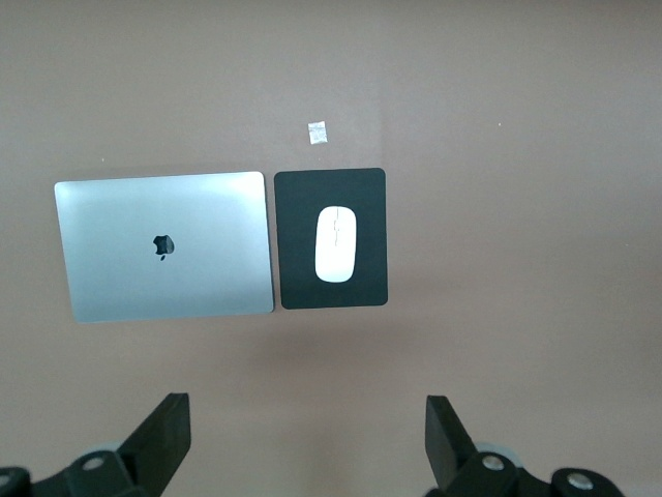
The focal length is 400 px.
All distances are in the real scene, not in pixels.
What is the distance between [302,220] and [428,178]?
0.639ft

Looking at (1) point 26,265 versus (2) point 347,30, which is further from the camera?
(1) point 26,265

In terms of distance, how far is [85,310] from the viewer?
604 mm

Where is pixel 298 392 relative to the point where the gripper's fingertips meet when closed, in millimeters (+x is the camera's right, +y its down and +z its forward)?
(-46, 159, 470)

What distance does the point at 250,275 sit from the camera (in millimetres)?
599

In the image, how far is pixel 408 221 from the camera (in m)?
0.596

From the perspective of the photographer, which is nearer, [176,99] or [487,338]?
[176,99]

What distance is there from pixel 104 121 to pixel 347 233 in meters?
0.381

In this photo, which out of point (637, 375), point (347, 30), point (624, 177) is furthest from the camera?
point (637, 375)

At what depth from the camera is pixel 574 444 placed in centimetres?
65.7

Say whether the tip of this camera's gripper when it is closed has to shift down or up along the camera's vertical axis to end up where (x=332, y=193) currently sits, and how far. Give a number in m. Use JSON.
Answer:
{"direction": "up", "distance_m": 0.150}

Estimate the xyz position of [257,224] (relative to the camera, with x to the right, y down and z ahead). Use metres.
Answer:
(-0.113, -0.042, 0.587)

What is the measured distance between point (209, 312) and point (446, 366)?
0.378 m

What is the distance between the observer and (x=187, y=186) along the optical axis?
577 mm

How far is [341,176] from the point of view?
1.915ft

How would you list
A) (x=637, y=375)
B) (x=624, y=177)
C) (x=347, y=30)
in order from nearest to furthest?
(x=347, y=30) → (x=624, y=177) → (x=637, y=375)

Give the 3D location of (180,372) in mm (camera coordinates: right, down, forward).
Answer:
(-241, 187, 625)

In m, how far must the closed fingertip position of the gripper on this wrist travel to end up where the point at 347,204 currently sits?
0.447

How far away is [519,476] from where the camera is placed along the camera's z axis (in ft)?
0.329

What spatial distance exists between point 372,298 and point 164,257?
1.039ft

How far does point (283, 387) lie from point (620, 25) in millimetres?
720

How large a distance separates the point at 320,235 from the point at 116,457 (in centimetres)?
49.1

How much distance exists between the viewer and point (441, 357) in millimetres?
630

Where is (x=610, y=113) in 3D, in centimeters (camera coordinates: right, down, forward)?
(40.2, -20.3, 57.7)

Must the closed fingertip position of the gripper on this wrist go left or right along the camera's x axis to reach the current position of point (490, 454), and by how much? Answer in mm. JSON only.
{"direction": "right", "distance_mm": 53}

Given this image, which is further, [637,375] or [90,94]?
[637,375]

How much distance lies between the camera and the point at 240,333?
2.025 feet
